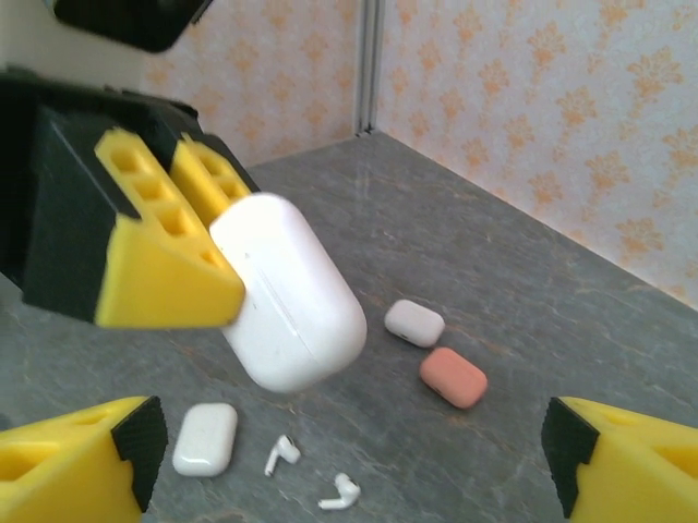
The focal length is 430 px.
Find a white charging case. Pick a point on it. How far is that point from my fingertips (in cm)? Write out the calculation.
Where the fingertips would meet: at (355, 418), depth ≈ 9.3 cm
White charging case: at (297, 332), depth ≈ 12.3 cm
Forward = object depth − fingertip depth = 12.3 − 9.3 = 3.0 cm
Right of the fingertips ≈ -1.7 cm
Down from the fingertips ≈ -1.4 cm
Total distance = √(forward² + right² + down²) = √(3.0² + (-1.7)² + (-1.4)²) = 3.7 cm
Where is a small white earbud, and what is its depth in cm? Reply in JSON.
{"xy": [285, 447], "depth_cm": 34.5}
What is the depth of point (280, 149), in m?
0.86
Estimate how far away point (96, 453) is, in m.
0.07
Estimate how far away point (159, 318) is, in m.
0.12
